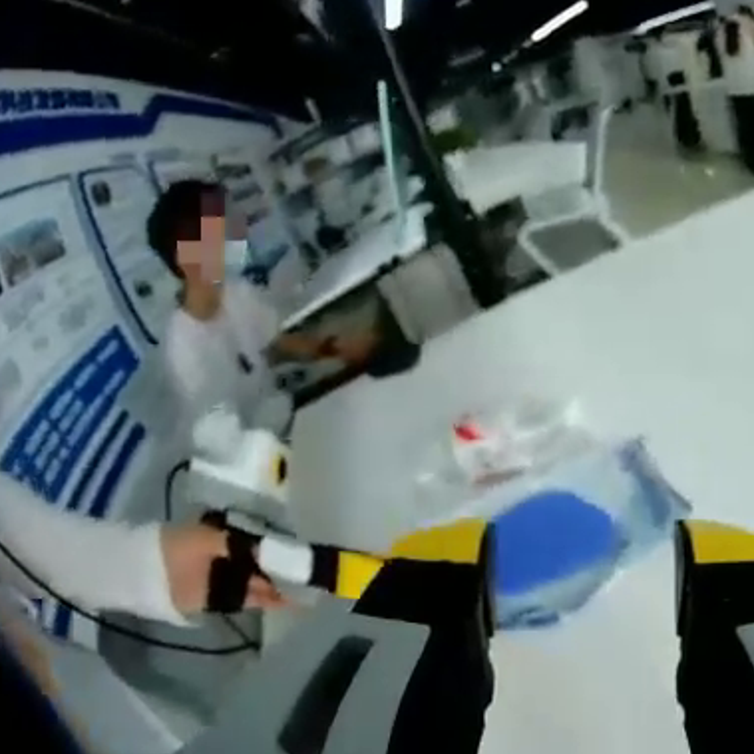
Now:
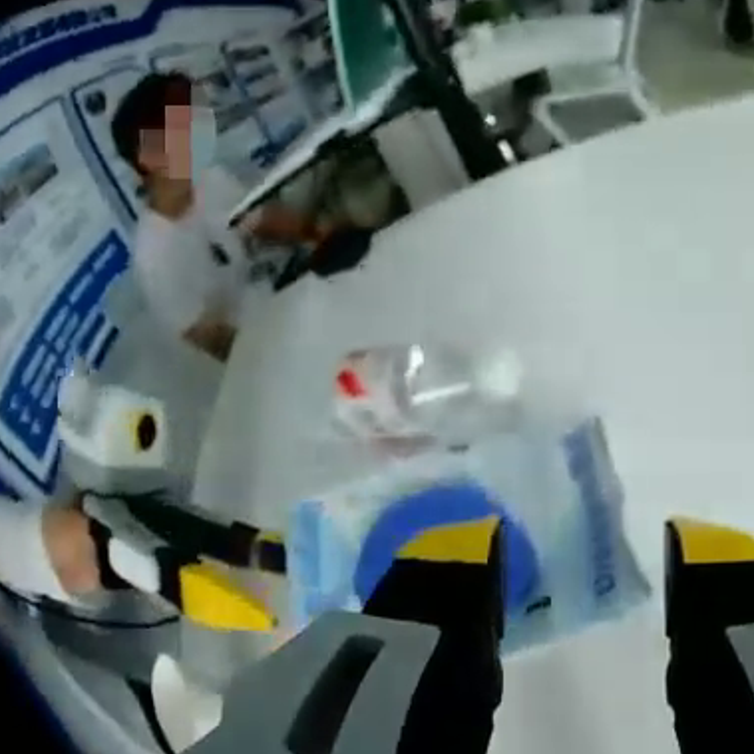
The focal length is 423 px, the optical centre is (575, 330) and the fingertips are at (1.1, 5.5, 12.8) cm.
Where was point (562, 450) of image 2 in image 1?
[617, 458]
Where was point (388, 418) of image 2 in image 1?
[496, 456]
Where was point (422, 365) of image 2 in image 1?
[514, 415]
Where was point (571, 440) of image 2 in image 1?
[623, 451]
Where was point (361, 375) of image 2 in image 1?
[476, 426]
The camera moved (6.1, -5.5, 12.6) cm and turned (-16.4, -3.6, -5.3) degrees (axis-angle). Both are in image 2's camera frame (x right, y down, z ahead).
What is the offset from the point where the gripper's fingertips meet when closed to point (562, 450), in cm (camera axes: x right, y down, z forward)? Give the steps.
In image 1: (617, 458)
Lens distortion: small
With the camera's turn undone = (617, 458) rotated by (16.4, 3.6, 5.3) degrees = (636, 338)
Parallax in y = 338 − 450 = -112 px
Pixels from centre = 338 − 330 = 8 px
Depth = (focal length × move down − pixels from centre × move ahead) / parallax = (423 × (-5.5) − 8 × 12.6) / (-112) = (-2326.5 − 100.8) / (-112) = -2427.3 / (-112) = 21.7 cm
Right of the camera ≈ -0.7 cm
Down from the camera ≈ 6.4 cm
From the fingertips = (right, down, depth) − fingertips = (-0.7, 6.4, 21.7) − (1.1, 5.5, 12.8) = (-1.8, 0.9, 8.9) cm
Would the fingertips close on that exact spot? no
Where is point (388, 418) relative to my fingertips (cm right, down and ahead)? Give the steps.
In image 1: (496, 456)
Lens distortion: too large to triangulate
Depth by eye ≈ 22.9 cm
Right of the camera ≈ -11.0 cm
Down from the camera ≈ 5.2 cm
From the fingertips = (right, down, depth) − fingertips = (-11.0, 5.2, 22.9) − (1.1, 5.5, 12.8) = (-12.1, -0.3, 10.1) cm
Would the fingertips close on that exact spot? no
